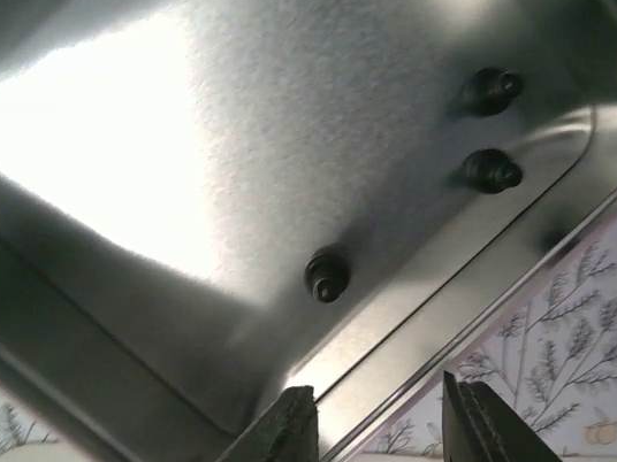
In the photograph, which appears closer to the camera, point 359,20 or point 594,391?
point 359,20

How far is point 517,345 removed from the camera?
0.184 m

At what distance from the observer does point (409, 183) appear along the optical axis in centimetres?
17.2

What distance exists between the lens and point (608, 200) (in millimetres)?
173

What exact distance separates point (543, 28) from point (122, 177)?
0.154 m

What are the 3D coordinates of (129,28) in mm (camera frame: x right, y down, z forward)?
(-57, -65, 169)

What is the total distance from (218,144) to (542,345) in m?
0.144

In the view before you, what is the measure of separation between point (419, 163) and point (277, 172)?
49mm

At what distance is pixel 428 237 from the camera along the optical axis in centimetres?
17.5

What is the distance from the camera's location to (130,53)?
170 millimetres

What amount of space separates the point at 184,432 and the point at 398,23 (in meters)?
0.159

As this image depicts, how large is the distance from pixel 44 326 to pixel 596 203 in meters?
0.198

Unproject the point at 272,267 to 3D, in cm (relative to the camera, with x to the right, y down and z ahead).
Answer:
(-1.2, 1.3, 17.9)

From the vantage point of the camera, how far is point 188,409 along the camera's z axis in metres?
0.187

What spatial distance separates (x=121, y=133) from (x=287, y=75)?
0.058 meters

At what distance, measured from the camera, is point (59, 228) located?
0.180 metres

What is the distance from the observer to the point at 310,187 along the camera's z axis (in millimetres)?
174

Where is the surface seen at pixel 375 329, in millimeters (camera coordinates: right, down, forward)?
(25, 36, 181)

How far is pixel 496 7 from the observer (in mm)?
162
